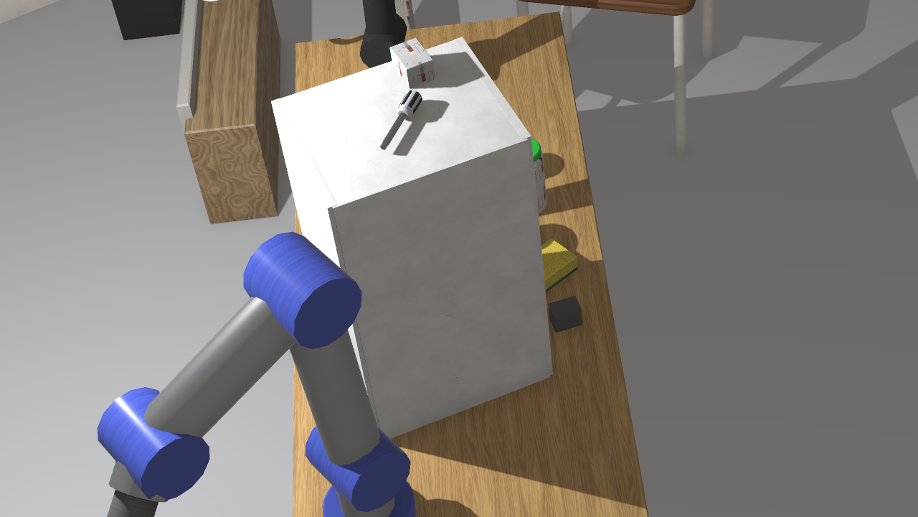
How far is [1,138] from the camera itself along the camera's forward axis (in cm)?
447.3

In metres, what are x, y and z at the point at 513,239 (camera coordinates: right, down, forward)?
(0.081, -0.028, 2.487)

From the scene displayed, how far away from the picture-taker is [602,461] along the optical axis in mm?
2606

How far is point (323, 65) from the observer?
336.5cm

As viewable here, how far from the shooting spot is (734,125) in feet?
13.845

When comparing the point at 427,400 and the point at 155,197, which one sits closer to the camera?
the point at 427,400

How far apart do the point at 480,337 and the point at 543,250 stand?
341 millimetres

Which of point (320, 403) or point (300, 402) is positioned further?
point (300, 402)

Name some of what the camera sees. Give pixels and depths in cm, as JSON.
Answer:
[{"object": "screwdriver", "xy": [403, 114], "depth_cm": 240.3}, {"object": "block", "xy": [565, 314], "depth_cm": 277.7}]

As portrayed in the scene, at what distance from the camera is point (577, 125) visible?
3162mm

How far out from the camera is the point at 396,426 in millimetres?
2666

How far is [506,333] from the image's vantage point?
2622 millimetres

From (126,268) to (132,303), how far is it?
122mm

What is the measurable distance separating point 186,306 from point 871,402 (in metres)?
1.596

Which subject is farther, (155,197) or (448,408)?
(155,197)

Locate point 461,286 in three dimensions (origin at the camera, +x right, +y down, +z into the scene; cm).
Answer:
(0.4, 4.2, 250.9)

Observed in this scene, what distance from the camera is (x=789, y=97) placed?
427.3 centimetres

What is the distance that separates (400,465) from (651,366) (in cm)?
135.0
